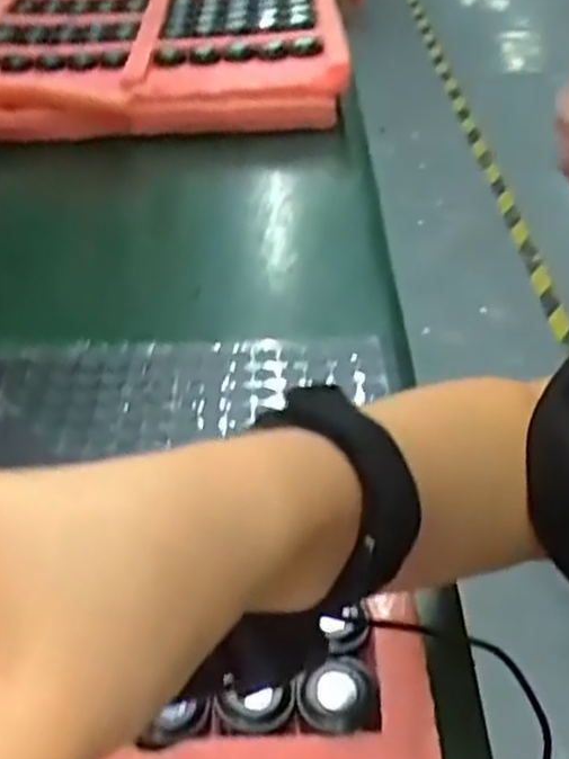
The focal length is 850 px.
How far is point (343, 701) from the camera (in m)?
0.301
